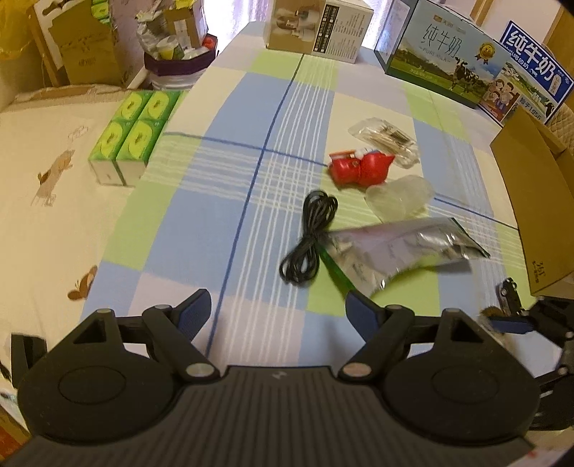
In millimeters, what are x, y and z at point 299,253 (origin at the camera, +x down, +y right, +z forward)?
(21, 17, 225)

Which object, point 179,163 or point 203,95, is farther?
point 203,95

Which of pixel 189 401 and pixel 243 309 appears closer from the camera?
pixel 189 401

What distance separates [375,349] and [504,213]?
1.454ft

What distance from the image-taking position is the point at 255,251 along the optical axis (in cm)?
24.0

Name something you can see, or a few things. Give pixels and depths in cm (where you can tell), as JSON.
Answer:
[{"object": "open cardboard box", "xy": [530, 200]}, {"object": "translucent packet", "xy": [400, 195], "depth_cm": 29.2}, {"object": "clear bag", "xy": [387, 138]}, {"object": "silver foil pouch", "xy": [398, 247], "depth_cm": 20.6}, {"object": "white box", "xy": [319, 28], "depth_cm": 38.9}, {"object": "checked tablecloth", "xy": [229, 200], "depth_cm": 26.3}]

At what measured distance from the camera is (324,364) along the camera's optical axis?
0.20 m

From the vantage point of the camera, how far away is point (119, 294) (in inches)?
7.83

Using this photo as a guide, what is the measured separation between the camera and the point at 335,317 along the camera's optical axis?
221 millimetres

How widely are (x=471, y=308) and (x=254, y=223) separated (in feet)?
0.88

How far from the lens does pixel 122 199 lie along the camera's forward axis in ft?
1.75

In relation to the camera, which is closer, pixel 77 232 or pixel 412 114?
pixel 412 114

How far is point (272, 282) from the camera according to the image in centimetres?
22.9

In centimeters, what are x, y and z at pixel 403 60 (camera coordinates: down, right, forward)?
(-34.3, 25.3, 42.5)

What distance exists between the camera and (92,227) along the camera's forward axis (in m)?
0.49

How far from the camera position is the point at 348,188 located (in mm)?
295

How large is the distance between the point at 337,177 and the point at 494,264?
0.26m

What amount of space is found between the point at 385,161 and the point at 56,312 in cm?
63.8
